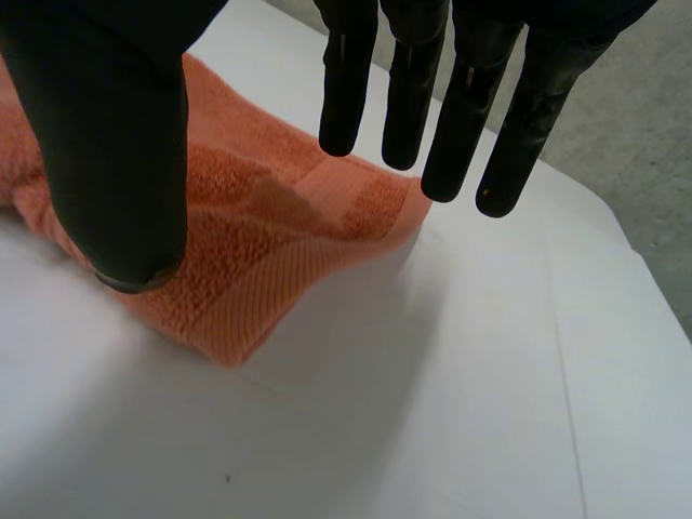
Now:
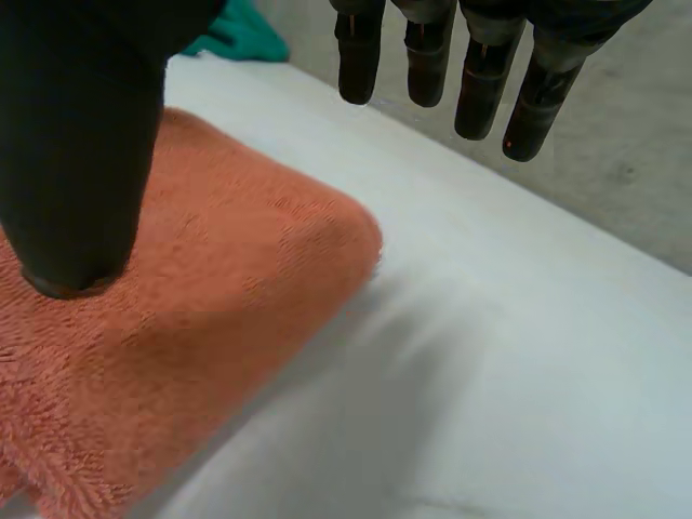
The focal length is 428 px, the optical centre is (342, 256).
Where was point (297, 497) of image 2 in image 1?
out of view
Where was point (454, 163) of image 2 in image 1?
out of view
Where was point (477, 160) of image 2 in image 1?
out of view
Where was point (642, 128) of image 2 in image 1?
out of view
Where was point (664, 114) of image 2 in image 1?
out of view
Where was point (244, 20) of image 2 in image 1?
out of view
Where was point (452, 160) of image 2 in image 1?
out of view
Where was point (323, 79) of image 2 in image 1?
out of view
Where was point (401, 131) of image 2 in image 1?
out of view
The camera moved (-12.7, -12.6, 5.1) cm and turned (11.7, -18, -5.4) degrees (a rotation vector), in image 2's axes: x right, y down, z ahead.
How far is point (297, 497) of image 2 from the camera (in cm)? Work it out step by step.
Same point in image 1: out of view, so can't triangulate
Estimated depth ≈ 15.8 cm
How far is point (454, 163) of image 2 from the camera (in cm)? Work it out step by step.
Same point in image 1: out of view, so can't triangulate
Estimated depth ≈ 58.9 cm
